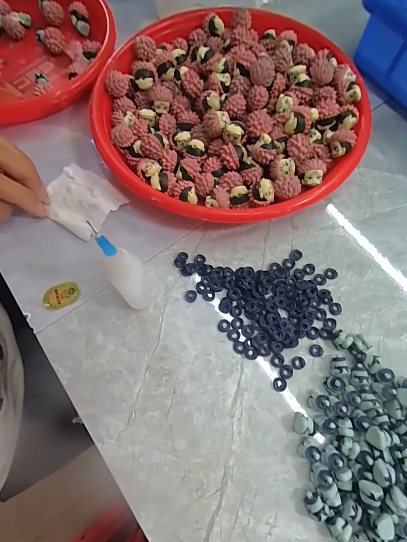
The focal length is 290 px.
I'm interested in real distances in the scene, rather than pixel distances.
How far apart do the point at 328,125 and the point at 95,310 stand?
24.4cm

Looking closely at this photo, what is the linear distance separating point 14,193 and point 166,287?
0.133m

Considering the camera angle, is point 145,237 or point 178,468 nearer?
point 178,468

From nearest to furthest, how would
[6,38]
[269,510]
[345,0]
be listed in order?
[269,510], [6,38], [345,0]

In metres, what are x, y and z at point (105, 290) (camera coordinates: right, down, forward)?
(-0.075, 0.015, 0.221)

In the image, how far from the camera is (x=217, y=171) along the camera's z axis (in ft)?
0.784

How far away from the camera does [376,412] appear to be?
0.181 m

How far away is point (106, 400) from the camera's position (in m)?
0.197

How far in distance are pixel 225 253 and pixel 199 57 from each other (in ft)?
0.619

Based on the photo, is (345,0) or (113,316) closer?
(113,316)

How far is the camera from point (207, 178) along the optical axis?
22.7cm

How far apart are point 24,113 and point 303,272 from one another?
0.287 meters

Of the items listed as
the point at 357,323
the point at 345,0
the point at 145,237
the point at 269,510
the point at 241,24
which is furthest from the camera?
the point at 345,0

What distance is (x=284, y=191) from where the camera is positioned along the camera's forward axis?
21.4 cm

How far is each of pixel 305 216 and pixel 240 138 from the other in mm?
83

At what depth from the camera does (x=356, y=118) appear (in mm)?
238

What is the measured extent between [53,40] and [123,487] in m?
0.395

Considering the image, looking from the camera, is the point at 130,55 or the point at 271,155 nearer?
the point at 271,155

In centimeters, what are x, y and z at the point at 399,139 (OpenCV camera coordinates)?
(18.4, -12.3, 26.6)

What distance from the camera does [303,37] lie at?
26.9cm

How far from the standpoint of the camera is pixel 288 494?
17.6 centimetres

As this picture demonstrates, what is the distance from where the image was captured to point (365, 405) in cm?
18.4

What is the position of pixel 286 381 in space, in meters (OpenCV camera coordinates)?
(0.057, 0.077, 0.197)
